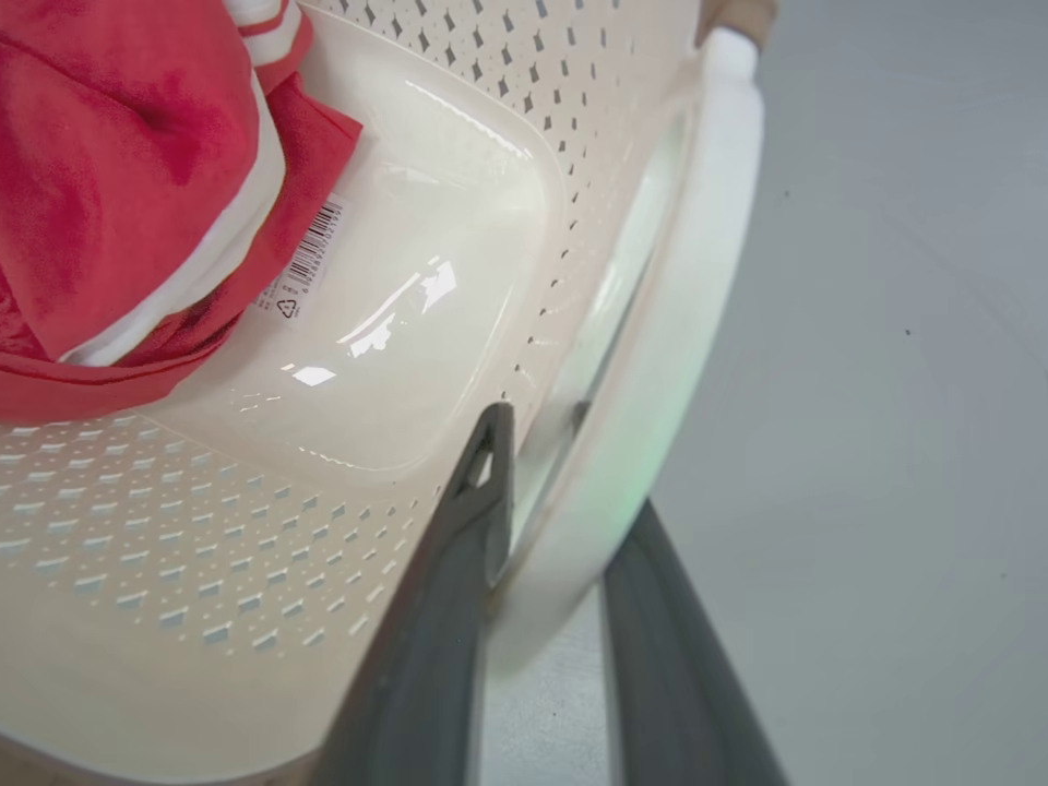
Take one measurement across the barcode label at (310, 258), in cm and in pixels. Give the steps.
Actual size ~ 6.4 cm
Edge pixels: (274, 318), (346, 201)
Size in pixels = sqrt((346 - 274)**2 + (318 - 201)**2) = 137 px
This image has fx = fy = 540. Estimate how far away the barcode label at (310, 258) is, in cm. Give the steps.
Depth = focal length * actual size / size in pixels = 540 * 6.4 / 137 = 25.2 cm
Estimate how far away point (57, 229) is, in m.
0.173
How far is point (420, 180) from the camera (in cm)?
25.3
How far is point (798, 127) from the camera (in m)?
0.259
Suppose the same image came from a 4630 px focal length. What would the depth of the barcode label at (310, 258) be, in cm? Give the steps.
Depth = focal length * actual size / size in pixels = 4630 * 6.4 / 137 = 216.3 cm
